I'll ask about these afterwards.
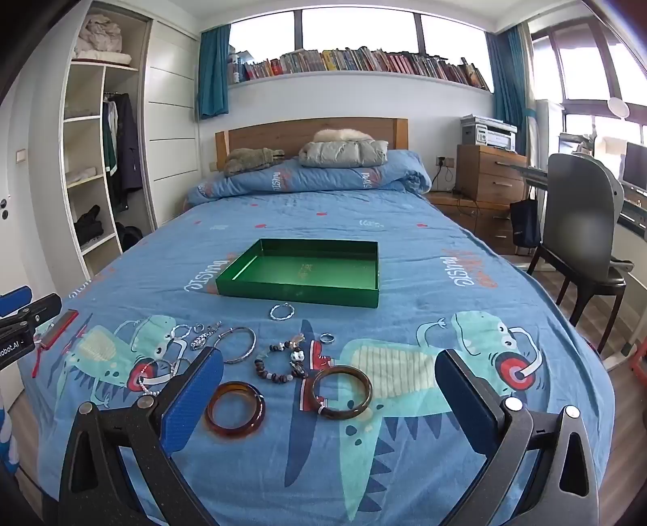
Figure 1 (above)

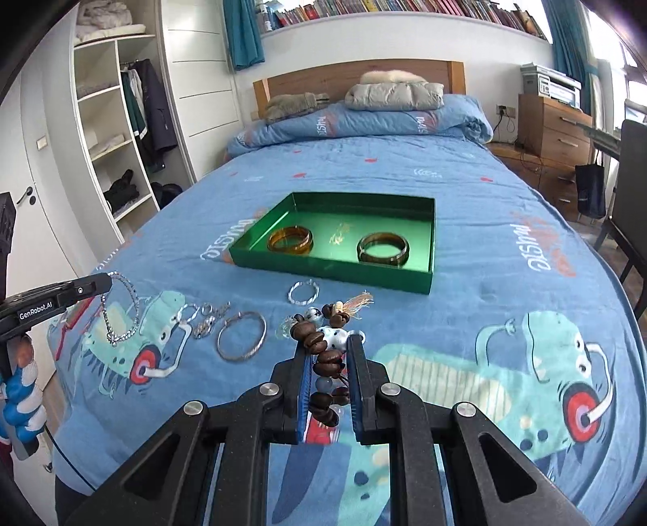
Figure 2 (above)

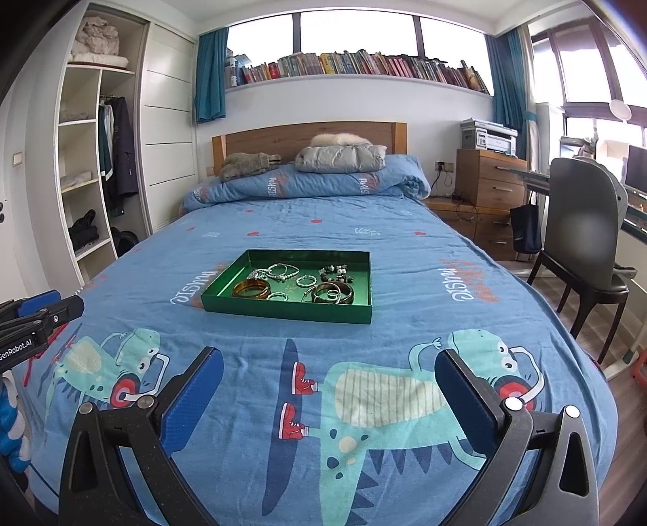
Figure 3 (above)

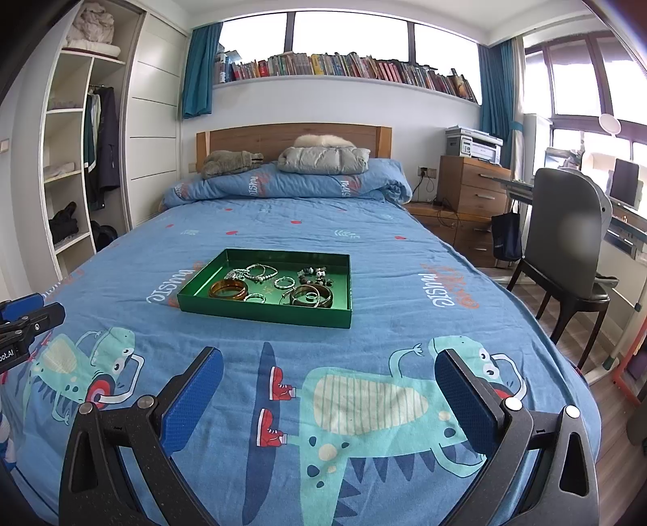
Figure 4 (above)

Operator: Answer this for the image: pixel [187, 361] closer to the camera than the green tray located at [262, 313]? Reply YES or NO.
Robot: YES
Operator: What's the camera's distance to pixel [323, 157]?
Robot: about 133.9 cm
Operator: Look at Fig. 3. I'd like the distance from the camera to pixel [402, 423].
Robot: about 22.8 cm
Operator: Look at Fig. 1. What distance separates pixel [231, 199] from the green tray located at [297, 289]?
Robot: about 128.6 cm
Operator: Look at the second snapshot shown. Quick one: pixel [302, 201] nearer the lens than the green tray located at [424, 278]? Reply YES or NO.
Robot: NO
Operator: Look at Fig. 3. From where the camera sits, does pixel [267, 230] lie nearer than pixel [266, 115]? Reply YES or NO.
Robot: YES
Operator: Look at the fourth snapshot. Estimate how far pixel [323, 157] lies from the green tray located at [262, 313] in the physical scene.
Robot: about 122.3 cm
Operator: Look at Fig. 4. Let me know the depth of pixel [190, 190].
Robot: about 131.9 cm
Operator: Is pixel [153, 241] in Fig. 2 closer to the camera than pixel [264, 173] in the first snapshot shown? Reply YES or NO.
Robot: YES
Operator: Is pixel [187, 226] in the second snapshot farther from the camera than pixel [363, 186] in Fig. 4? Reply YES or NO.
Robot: NO
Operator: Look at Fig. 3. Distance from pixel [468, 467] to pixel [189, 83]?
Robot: about 262.3 cm
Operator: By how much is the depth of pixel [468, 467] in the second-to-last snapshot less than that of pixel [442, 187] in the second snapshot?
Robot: 37.7 cm
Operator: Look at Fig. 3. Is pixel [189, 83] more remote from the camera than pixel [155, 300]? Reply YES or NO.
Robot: YES
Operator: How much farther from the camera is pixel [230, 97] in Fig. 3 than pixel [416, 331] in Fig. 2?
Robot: 132.1 cm
